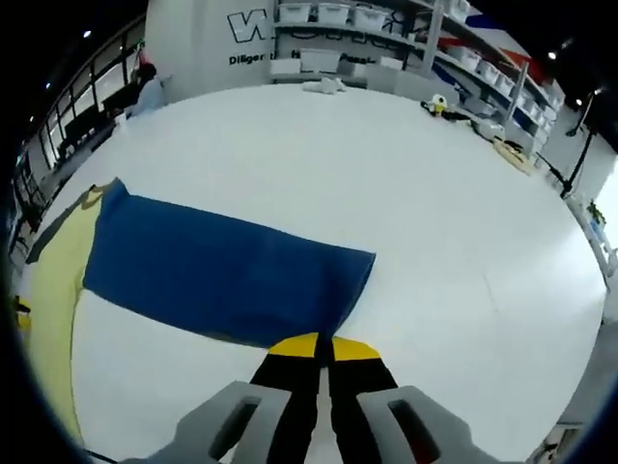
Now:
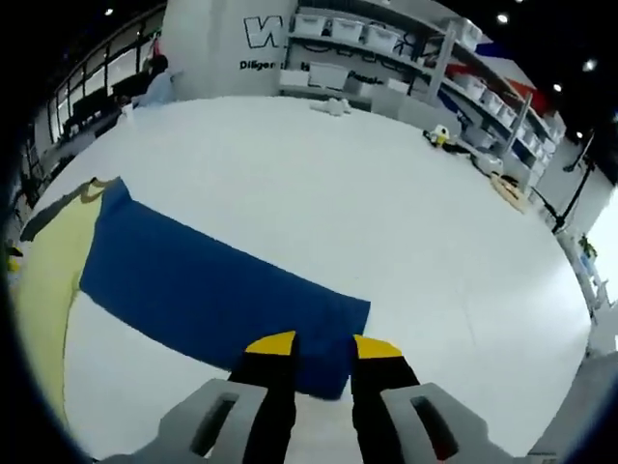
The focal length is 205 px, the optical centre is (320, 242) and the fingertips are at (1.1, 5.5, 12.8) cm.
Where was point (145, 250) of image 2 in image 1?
[146, 238]
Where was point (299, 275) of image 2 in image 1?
[306, 238]
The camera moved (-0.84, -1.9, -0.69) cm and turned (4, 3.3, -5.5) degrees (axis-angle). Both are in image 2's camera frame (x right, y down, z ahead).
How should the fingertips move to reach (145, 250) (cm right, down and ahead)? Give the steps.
Same point in image 1: (146, 238)
Lens distortion: noticeable, but triangulation still works here
With the camera's turn undone = (146, 238) rotated by (-4, -3.3, 5.5) degrees = (126, 234)
Disparity in x = 126 - 145 = -19 px
Pixels from centre = 126 - 320 = -194 px
Depth = (focal length · move right - pixels from centre · move ahead) / disparity = (205 · (-0.84) - (-194) · (-0.69)) / (-19) = (-172.2 - 133.86) / (-19) = -306.06 / (-19) = 16.1 cm
Right of the camera ≈ -18.9 cm
Down from the camera ≈ 0.9 cm
From the fingertips = (right, down, depth) - fingertips = (-18.9, 0.9, 16.1) - (1.1, 5.5, 12.8) = (-20.0, -4.6, 3.3) cm
Between the fingers? no
